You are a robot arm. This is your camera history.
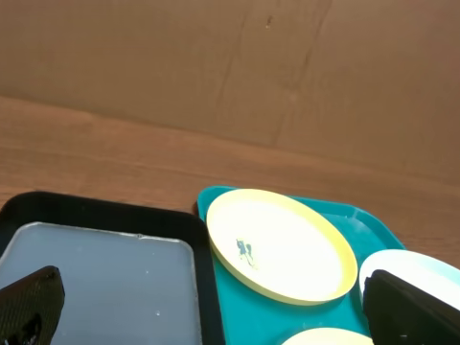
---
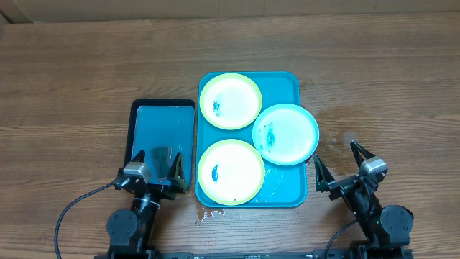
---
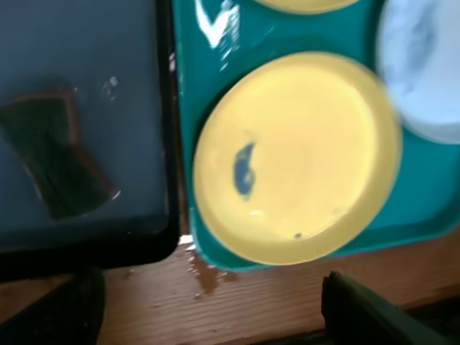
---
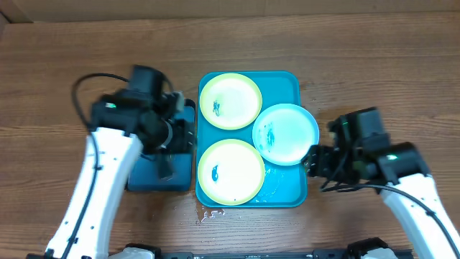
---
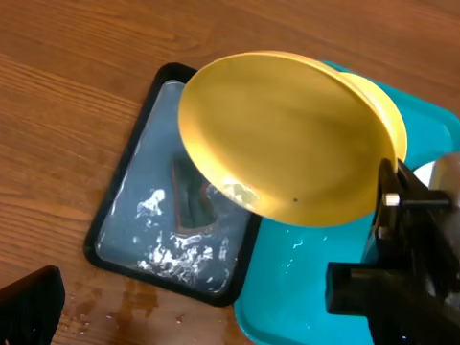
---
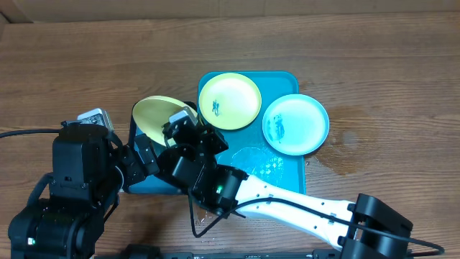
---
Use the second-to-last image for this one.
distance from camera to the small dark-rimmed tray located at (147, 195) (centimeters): 38.8
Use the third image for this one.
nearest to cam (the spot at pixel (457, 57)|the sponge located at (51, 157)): sponge located at (51, 157)
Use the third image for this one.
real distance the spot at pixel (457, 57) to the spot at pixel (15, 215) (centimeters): 40.0
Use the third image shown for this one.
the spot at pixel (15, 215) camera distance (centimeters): 23.2
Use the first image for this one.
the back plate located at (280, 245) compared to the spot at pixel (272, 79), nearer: back plate located at (280, 245)
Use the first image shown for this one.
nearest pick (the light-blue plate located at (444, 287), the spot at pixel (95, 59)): light-blue plate located at (444, 287)
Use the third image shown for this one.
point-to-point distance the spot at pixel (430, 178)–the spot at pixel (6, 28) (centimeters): 39.2
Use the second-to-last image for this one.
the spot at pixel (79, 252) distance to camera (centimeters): 36.1
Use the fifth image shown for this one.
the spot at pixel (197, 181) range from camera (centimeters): 40.5
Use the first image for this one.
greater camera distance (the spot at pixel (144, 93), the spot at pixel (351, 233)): spot at pixel (144, 93)
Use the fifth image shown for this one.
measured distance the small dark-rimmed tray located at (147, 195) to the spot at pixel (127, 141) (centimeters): 7.4
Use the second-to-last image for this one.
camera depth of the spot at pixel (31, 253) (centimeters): 34.9
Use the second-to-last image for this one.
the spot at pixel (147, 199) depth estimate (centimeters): 38.7
